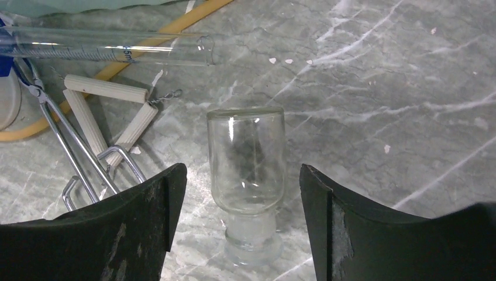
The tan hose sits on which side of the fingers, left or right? Left.
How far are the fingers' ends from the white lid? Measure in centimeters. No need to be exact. 21 cm.
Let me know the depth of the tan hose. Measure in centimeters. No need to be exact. 21 cm.
